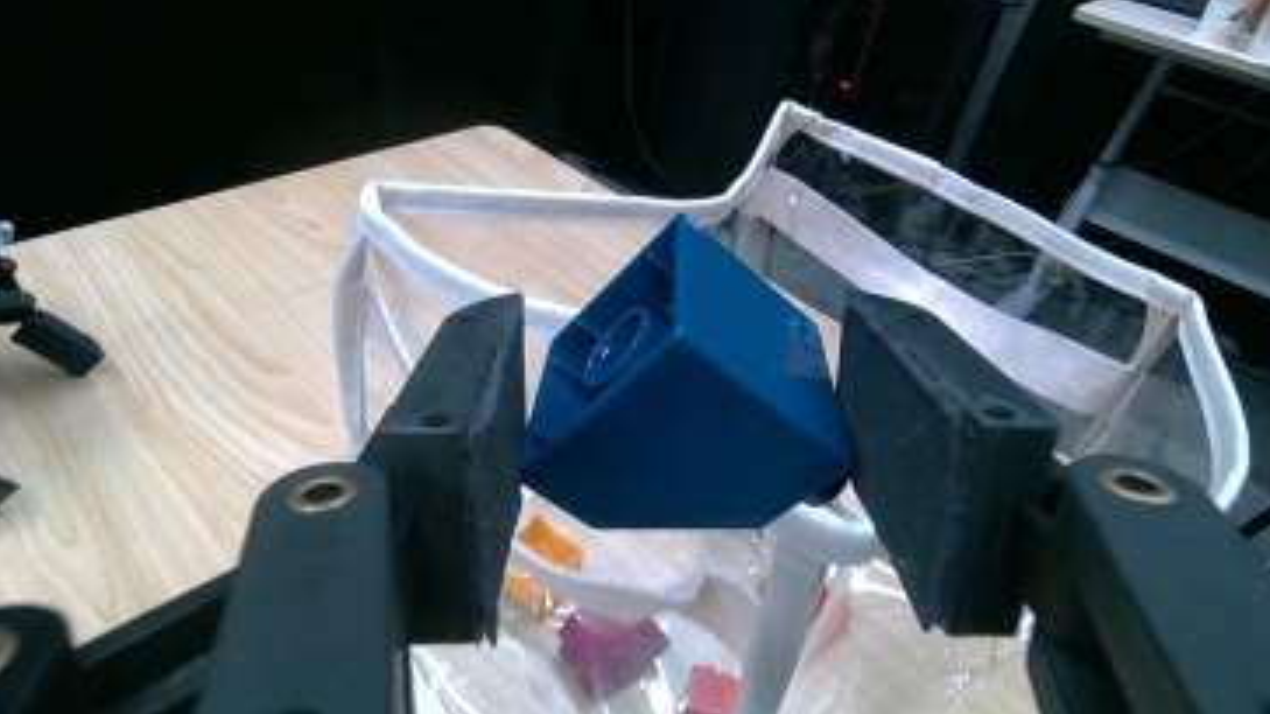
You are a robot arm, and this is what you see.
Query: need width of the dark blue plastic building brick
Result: 4.0 centimetres
